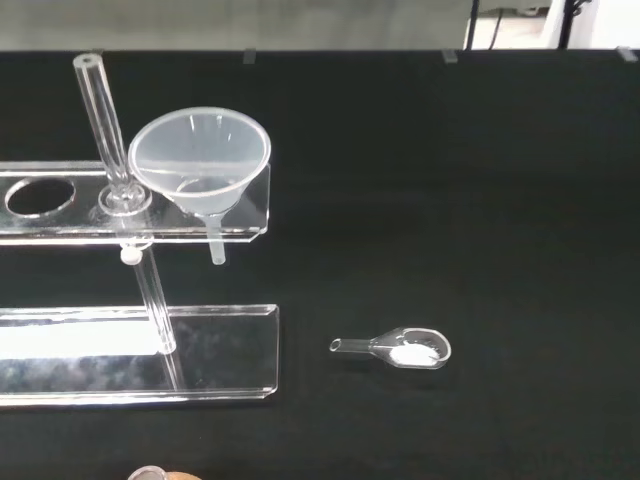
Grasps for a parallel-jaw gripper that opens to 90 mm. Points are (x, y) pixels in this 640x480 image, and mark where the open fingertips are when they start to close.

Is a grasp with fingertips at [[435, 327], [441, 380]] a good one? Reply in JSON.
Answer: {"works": true}

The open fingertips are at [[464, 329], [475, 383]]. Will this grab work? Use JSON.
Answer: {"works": false, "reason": "misses"}

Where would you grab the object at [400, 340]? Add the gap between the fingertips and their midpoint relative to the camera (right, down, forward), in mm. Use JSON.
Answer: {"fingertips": [[365, 332], [457, 362]], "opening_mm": 86, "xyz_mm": [79, 97, 556]}

